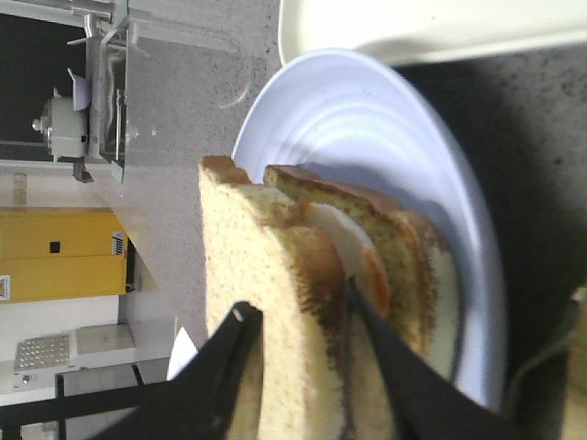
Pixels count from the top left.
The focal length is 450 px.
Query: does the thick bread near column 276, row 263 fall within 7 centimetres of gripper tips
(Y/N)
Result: Y
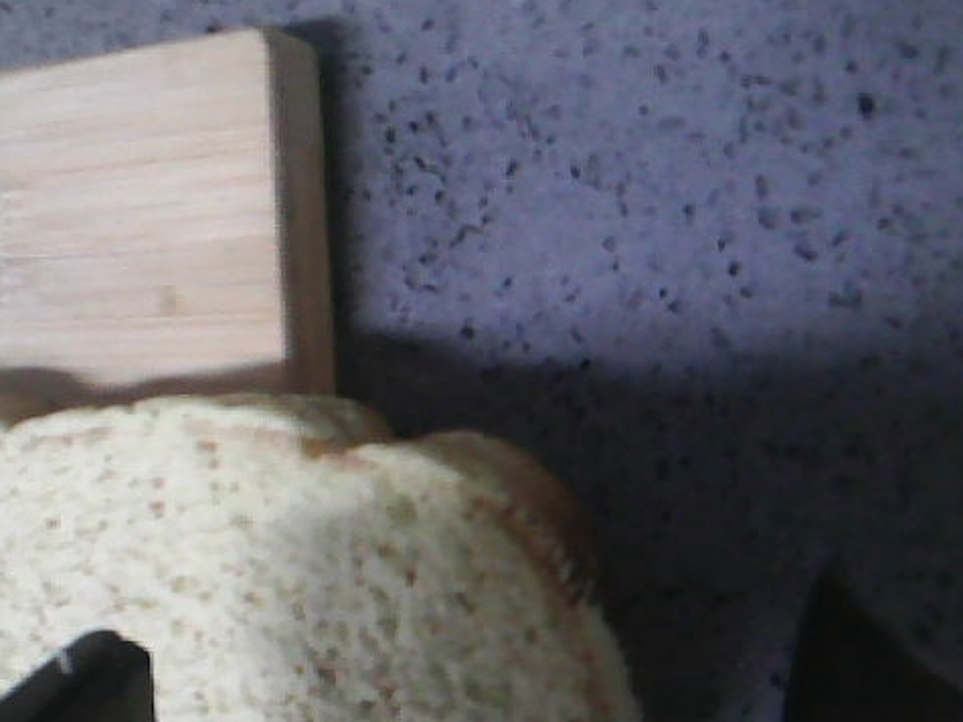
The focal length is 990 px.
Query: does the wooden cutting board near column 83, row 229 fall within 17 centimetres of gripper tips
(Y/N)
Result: Y
